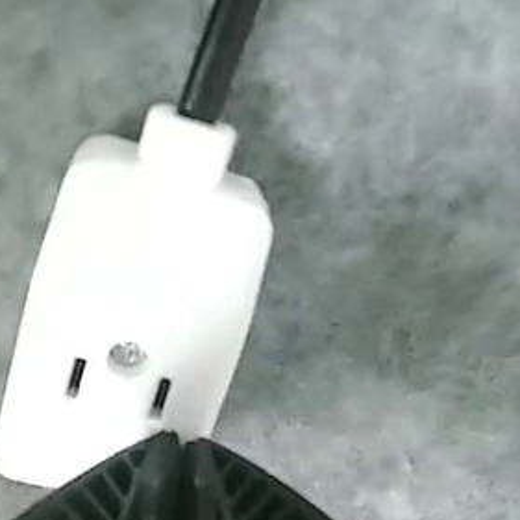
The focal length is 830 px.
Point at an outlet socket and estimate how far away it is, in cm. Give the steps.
Location: (126, 315)
Endpoints: (32, 278), (247, 334)
Size in pixels = √((247 - 32)² + (334 - 278)²) = 222 px
True size ≈ 3.0 cm
Depth = focal length × true size / size in pixels = 830 × 3.0 / 222 = 11.2 cm
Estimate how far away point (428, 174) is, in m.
0.121
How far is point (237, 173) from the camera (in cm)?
12.1
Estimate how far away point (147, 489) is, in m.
0.111
